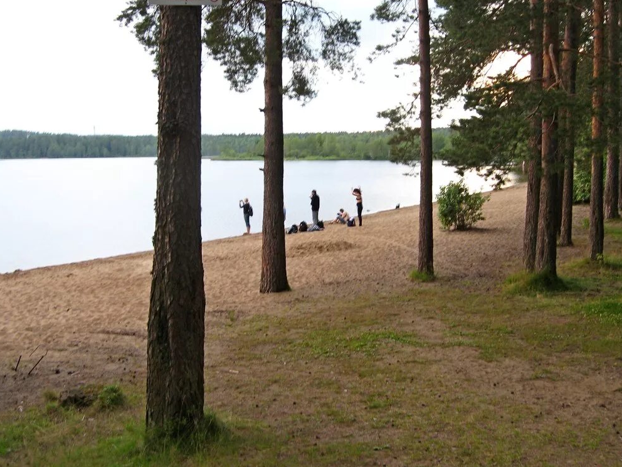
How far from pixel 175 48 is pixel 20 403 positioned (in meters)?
3.57

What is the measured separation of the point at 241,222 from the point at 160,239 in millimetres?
32310

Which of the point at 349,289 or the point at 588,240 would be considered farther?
the point at 588,240

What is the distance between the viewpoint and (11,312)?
12276 millimetres

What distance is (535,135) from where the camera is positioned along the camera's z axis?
35.4 feet

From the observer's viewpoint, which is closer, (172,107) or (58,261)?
(172,107)

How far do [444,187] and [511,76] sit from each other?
8904 mm

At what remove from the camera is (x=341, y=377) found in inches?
266

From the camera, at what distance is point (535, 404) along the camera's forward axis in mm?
5763

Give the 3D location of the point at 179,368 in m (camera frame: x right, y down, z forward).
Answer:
(-0.90, 0.92, 4.77)

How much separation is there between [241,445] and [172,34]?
112 inches

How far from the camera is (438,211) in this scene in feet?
71.3

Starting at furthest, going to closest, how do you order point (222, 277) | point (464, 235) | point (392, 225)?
point (392, 225)
point (464, 235)
point (222, 277)

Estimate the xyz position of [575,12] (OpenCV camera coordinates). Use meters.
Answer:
(4.31, -3.59, 11.37)

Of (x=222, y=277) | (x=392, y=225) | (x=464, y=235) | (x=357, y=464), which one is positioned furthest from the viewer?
(x=392, y=225)

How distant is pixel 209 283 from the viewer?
47.6 ft

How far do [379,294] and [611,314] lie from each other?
12.5ft

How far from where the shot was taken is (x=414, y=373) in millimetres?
6851

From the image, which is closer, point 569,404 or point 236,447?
point 236,447

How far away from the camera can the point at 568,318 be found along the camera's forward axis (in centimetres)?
919

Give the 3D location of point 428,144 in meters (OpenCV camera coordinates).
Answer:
(2.09, -1.59, 12.44)

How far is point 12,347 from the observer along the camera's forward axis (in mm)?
9128

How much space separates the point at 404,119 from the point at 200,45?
8808mm
